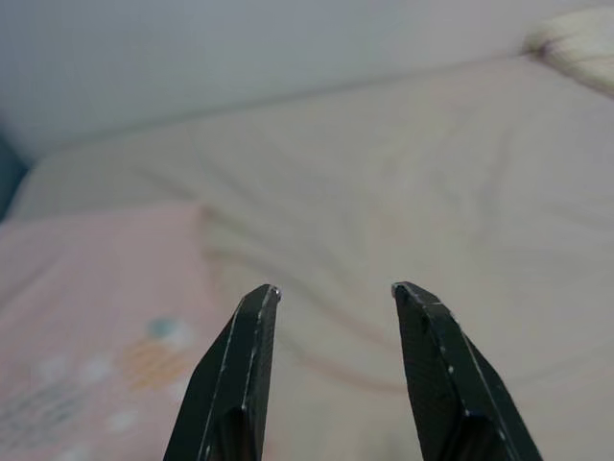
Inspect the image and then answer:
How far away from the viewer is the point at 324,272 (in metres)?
0.544

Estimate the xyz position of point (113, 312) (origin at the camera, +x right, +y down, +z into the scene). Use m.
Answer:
(-0.204, 0.087, 0.409)

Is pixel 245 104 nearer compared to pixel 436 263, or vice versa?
pixel 436 263

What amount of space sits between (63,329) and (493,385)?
42.5cm

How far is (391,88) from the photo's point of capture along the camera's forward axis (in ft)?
3.022

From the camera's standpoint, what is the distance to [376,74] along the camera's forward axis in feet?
3.100

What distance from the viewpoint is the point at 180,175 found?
0.770 meters

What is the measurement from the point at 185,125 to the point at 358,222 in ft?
1.630

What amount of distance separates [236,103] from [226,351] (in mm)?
895

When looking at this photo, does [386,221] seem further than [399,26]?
No

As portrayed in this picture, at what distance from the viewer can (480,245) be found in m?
0.559

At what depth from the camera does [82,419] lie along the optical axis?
321 mm

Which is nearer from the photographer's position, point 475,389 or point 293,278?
point 475,389

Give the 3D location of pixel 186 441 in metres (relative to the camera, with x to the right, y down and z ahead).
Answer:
(-0.020, 0.034, 0.063)

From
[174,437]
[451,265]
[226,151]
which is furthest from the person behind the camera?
[226,151]

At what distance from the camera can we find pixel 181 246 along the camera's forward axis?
512mm

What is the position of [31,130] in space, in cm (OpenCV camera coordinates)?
(-59.8, -21.5, 84.1)

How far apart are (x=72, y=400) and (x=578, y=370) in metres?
0.506

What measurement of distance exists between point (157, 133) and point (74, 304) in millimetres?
553

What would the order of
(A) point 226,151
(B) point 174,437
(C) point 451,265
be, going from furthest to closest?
1. (A) point 226,151
2. (C) point 451,265
3. (B) point 174,437

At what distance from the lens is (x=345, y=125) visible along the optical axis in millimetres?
829

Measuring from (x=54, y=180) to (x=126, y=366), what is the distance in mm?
610

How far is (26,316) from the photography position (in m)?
0.398
